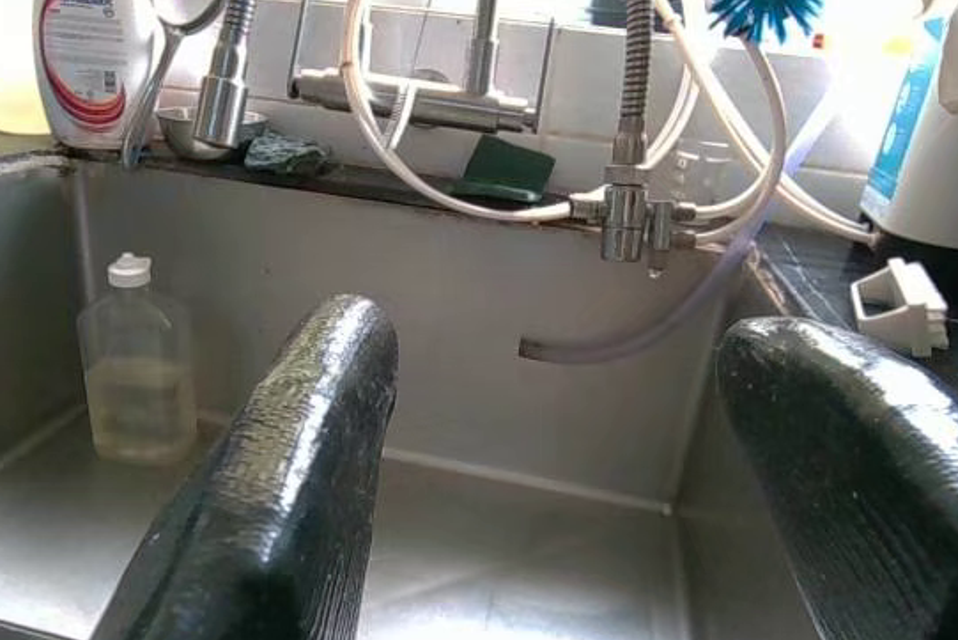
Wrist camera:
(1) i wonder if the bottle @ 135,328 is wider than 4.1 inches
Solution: no
